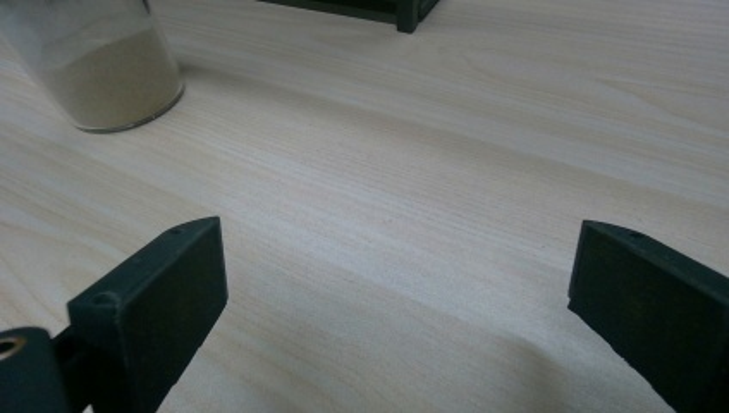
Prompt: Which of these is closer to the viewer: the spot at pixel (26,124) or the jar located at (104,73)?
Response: The jar located at (104,73) sits closer.

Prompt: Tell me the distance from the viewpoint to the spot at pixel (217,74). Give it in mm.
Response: 286 millimetres, roughly.

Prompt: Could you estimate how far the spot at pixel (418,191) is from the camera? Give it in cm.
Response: Roughly 19.3 centimetres from the viewpoint.

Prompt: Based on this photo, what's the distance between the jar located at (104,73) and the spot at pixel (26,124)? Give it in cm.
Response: Somewhere around 9.3 centimetres.

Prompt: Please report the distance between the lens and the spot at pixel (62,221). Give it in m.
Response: 0.198 metres or so.

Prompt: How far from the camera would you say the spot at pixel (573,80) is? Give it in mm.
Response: 249 millimetres from the camera.

